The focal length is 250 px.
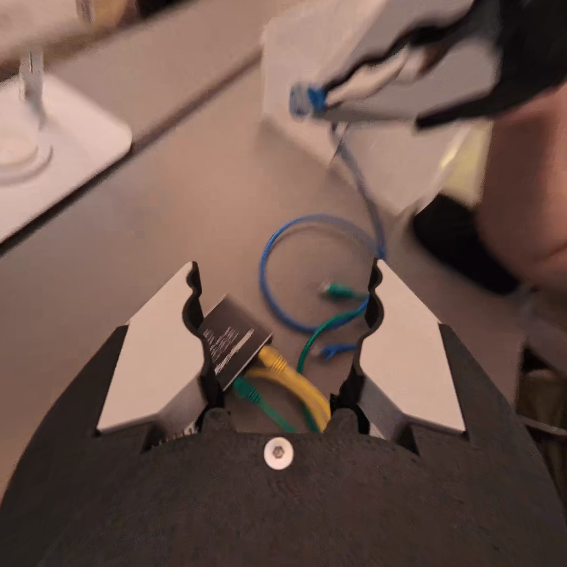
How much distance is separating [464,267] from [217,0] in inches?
26.05

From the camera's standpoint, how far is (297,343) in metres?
0.283

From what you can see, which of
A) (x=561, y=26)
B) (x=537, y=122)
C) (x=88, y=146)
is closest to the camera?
(x=561, y=26)

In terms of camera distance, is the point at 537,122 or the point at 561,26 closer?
the point at 561,26

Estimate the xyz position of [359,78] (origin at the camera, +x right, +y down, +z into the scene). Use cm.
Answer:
(8.4, -22.5, 26.9)

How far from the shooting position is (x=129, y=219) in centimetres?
29.3

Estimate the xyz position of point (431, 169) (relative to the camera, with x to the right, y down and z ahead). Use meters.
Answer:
(0.183, -0.141, 0.302)

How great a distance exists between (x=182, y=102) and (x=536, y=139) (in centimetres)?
43.0

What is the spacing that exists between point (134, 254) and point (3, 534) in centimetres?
27.4

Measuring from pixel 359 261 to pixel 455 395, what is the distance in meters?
0.288

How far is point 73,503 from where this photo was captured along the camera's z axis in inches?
1.89

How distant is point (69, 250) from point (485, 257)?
529mm

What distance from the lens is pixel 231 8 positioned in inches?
18.62

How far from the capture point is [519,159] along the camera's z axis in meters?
0.232

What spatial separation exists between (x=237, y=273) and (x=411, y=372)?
0.248 m

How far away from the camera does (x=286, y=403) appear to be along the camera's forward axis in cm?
25.8

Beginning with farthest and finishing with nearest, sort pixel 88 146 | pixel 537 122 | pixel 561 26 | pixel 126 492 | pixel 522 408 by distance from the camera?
1. pixel 522 408
2. pixel 88 146
3. pixel 537 122
4. pixel 561 26
5. pixel 126 492

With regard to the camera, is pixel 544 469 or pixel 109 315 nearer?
pixel 544 469

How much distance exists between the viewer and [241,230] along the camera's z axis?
318 mm

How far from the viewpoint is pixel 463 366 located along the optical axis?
0.071 meters

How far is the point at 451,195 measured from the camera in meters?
0.392

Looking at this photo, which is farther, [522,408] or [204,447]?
[522,408]

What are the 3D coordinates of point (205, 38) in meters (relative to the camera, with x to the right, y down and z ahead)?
(-0.134, -0.426, 0.429)
